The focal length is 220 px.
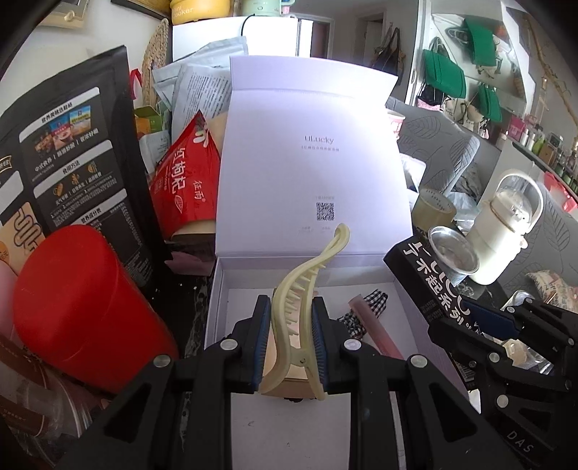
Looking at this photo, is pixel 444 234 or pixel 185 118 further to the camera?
pixel 185 118

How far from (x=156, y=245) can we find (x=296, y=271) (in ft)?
0.592

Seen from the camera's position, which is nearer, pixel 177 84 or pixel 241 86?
pixel 241 86

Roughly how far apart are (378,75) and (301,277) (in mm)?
285

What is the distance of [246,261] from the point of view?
0.218 meters

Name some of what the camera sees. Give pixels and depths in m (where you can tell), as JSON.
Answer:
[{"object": "red cylindrical tin", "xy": [83, 307]}, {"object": "open white cardboard gift box", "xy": [231, 275], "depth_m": 0.230}, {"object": "pink stick", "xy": [372, 329], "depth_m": 0.194}]

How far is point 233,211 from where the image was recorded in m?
0.216

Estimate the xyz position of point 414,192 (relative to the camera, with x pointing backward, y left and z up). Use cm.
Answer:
(-31.9, -21.0, 8.8)

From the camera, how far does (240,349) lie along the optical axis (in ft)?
0.252

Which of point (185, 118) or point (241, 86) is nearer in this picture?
point (241, 86)

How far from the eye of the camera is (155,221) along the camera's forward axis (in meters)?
0.206

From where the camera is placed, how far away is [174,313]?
0.223 m

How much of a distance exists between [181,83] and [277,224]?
1.078 ft

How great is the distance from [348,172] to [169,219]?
20.6 centimetres

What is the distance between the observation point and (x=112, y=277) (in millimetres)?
101

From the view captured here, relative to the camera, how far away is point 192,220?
211 mm

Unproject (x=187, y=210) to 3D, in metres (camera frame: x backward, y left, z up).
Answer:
(-0.211, 0.103, 0.036)

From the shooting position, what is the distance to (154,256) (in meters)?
0.220
